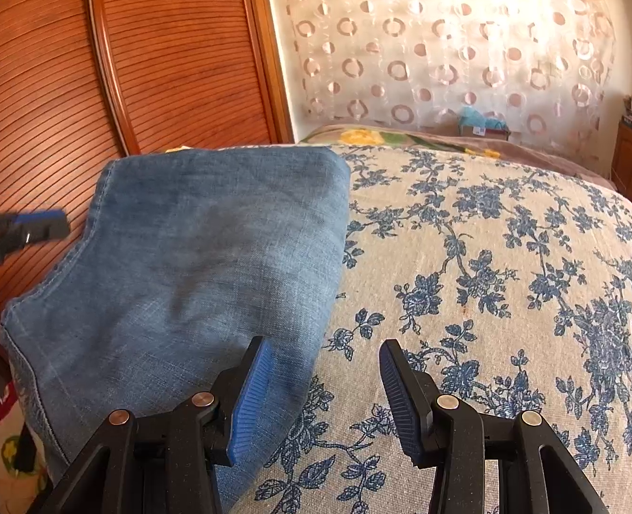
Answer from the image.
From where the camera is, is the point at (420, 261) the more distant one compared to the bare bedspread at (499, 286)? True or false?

True.

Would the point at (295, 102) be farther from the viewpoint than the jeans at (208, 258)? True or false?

True.

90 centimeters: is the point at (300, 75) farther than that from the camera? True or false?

True.

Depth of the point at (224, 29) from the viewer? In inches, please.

33.7 inches.

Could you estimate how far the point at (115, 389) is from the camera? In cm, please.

11.0 centimeters.

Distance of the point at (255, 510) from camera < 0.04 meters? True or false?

False.

